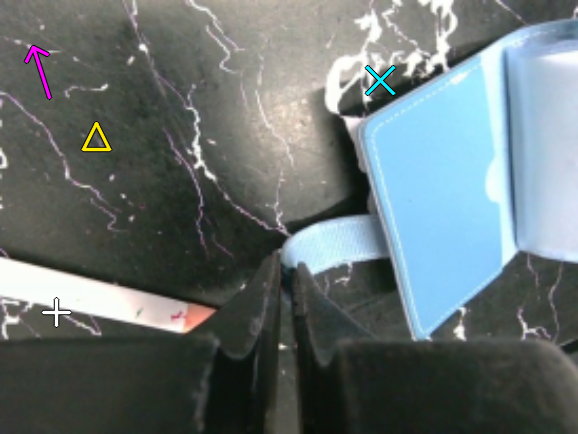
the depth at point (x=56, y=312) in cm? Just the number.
15.3
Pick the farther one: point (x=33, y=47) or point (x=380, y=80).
point (x=380, y=80)
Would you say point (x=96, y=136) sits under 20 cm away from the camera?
Yep.
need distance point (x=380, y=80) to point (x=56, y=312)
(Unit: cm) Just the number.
15.4
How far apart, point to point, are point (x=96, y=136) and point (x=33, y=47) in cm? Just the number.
3.0
